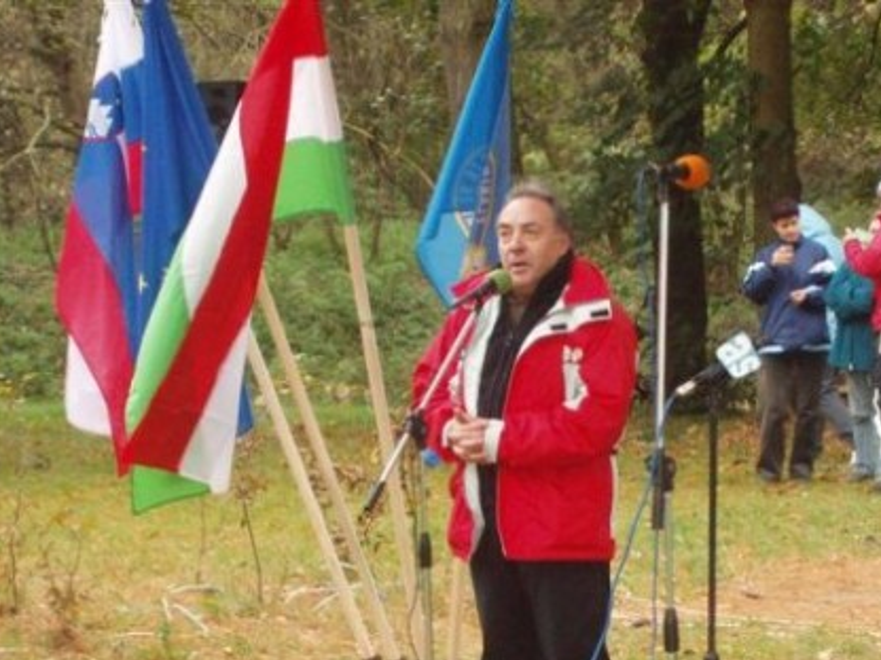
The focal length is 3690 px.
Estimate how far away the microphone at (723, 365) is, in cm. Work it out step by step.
Opposite edges: (672, 396), (756, 346)
Actual size parallel to the image plane ≈ 22.2 cm
Size in pixels = sqrt((756 - 672)^2 + (396 - 346)^2) = 98 px
Distance from the camera = focal length * actual size / size in pixels = 3690 * 22.2 / 98 = 835.9 cm
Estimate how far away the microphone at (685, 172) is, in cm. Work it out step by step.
Opposite edges: (660, 172), (711, 172)
Actual size parallel to the image plane ≈ 12.8 cm
Size in pixels = 711 - 660 = 51 px
Distance from the camera = focal length * actual size / size in pixels = 3690 * 12.8 / 51 = 926.1 cm
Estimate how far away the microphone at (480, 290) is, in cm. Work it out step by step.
Opposite edges: (451, 307), (511, 280)
Actual size parallel to the image plane ≈ 18.9 cm
Size in pixels = sqrt((511 - 451)^2 + (307 - 280)^2) = 66 px
Distance from the camera = focal length * actual size / size in pixels = 3690 * 18.9 / 66 = 1056.7 cm
